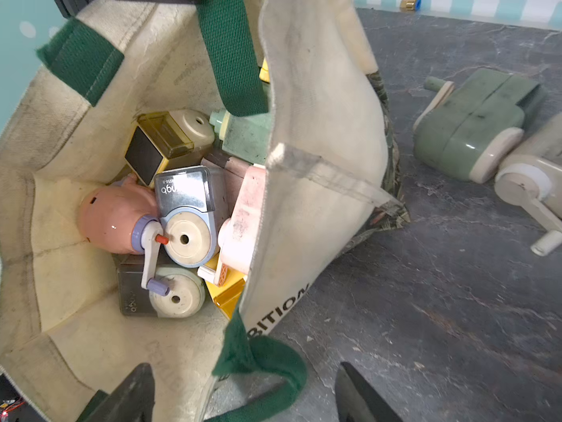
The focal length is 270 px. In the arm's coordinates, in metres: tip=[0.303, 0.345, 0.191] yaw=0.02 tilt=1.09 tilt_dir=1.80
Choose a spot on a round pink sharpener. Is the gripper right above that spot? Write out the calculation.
Round pink sharpener: pixel (114, 220)
Where the gripper would land: (324, 410)
Offset right in the image ≈ -0.149 m
Offset up in the image ≈ 0.136 m
Image right, in the arm's axes = (cos(yaw), sin(yaw)) = (cos(0.02), sin(0.02)) = (1.000, 0.020)
Image up, in the arm's axes = (-sin(yaw), cos(yaw)) = (-0.020, 1.000)
Move = offset right × image right + offset up × image up = -0.149 × (1.000, 0.020) + 0.136 × (-0.020, 1.000) = (-0.152, 0.133) m
Goal = tip + move = (0.303, 0.345) + (-0.152, 0.133) = (0.151, 0.478) m
Distance to move = √((-0.152)² + 0.133²) = 0.202 m
Lined up (within 0.02 m)? 0.202 ≥ 0.02, so no
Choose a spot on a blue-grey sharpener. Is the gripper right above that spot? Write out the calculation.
Blue-grey sharpener: pixel (188, 207)
Where the gripper would land: (324, 410)
Offset right in the image ≈ -0.081 m
Offset up in the image ≈ 0.143 m
Image right, in the arm's axes = (cos(yaw), sin(yaw)) = (cos(0.02), sin(0.02)) = (1.000, 0.020)
Image up, in the arm's axes = (-sin(yaw), cos(yaw)) = (-0.020, 1.000)
Move = offset right × image right + offset up × image up = -0.081 × (1.000, 0.020) + 0.143 × (-0.020, 1.000) = (-0.084, 0.141) m
Goal = tip + move = (0.303, 0.345) + (-0.084, 0.141) = (0.219, 0.486) m
Distance to move = √((-0.084)² + 0.141²) = 0.164 m
Lined up (within 0.02 m)? 0.164 ≥ 0.02, so no
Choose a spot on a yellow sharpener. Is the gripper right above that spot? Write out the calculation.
Yellow sharpener: pixel (159, 144)
Where the gripper would land: (324, 410)
Offset right in the image ≈ -0.103 m
Offset up in the image ≈ 0.198 m
Image right, in the arm's axes = (cos(yaw), sin(yaw)) = (cos(0.02), sin(0.02)) = (1.000, 0.020)
Image up, in the arm's axes = (-sin(yaw), cos(yaw)) = (-0.020, 1.000)
Move = offset right × image right + offset up × image up = -0.103 × (1.000, 0.020) + 0.198 × (-0.020, 1.000) = (-0.107, 0.196) m
Goal = tip + move = (0.303, 0.345) + (-0.107, 0.196) = (0.196, 0.541) m
Distance to move = √((-0.107)² + 0.196²) = 0.223 m
Lined up (within 0.02 m)? 0.223 ≥ 0.02, so no
